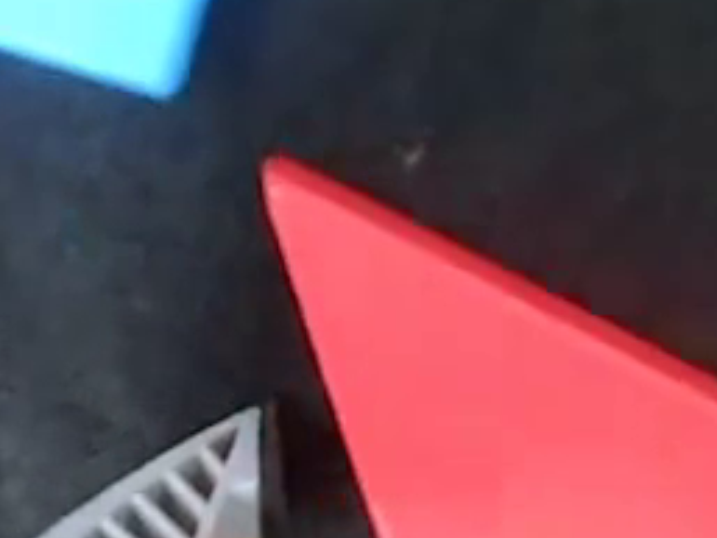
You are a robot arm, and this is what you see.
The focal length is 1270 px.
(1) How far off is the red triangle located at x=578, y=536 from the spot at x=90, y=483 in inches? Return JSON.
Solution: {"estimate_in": 1.7}
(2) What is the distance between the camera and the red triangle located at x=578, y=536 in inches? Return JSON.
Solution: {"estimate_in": 4.3}
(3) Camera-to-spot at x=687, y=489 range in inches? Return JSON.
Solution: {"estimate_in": 4.2}
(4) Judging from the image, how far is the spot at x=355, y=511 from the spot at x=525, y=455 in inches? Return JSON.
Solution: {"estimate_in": 0.6}
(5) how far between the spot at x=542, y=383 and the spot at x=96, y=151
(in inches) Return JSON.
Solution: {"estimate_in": 1.6}
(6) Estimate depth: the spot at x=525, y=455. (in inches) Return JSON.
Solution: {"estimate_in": 4.2}
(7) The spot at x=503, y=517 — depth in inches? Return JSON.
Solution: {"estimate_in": 4.3}
